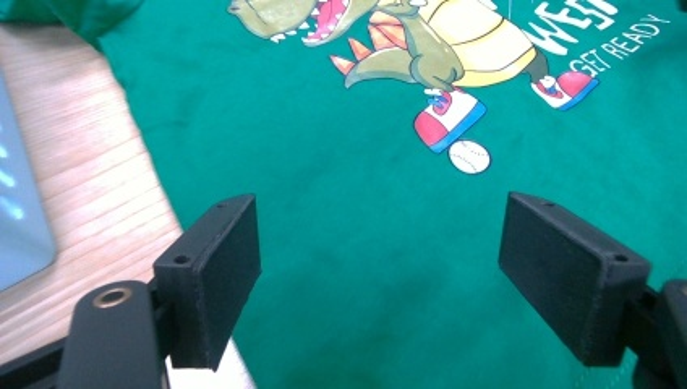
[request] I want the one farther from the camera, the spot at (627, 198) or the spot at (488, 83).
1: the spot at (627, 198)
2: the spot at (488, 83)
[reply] 2: the spot at (488, 83)
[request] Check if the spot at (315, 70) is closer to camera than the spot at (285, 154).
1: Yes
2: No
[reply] 2: No
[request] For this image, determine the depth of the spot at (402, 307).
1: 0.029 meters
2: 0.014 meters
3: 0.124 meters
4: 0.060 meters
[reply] 3: 0.124 meters
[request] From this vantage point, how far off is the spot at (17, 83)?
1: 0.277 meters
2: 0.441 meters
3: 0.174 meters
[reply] 3: 0.174 meters
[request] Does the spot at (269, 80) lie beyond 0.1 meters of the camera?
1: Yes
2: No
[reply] 1: Yes
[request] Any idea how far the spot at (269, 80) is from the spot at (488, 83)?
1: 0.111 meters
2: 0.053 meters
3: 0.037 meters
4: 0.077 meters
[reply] 1: 0.111 meters
